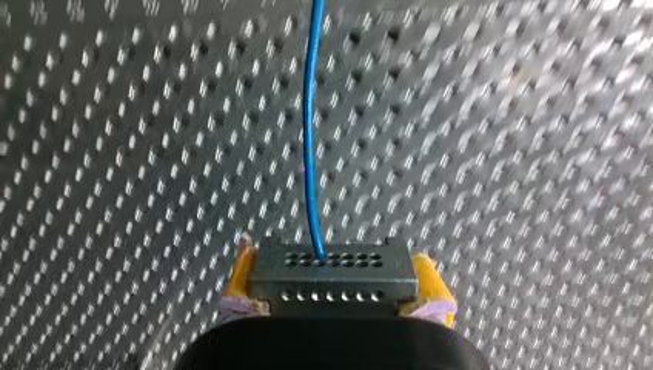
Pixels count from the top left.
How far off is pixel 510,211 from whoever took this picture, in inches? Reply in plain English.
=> The scene depth at pixel 510,211 is 11.0 inches.
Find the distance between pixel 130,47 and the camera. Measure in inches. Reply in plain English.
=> From the lens, pixel 130,47 is about 9.6 inches away.
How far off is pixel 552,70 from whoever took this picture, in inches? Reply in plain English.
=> Pixel 552,70 is at a depth of 9.3 inches.
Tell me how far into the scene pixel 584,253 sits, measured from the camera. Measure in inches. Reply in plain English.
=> Measured from the camera, pixel 584,253 is 11.5 inches away.
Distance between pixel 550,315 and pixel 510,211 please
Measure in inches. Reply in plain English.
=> The actual distance between pixel 550,315 and pixel 510,211 is close to 3.6 inches.
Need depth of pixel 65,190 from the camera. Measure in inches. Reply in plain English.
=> The image puts pixel 65,190 at a depth of 11.4 inches.
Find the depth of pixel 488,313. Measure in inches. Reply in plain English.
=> In this image, the depth of pixel 488,313 is roughly 12.7 inches.
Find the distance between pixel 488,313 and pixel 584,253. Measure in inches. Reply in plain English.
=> Going straight from pixel 488,313 to pixel 584,253 covers 2.9 inches.
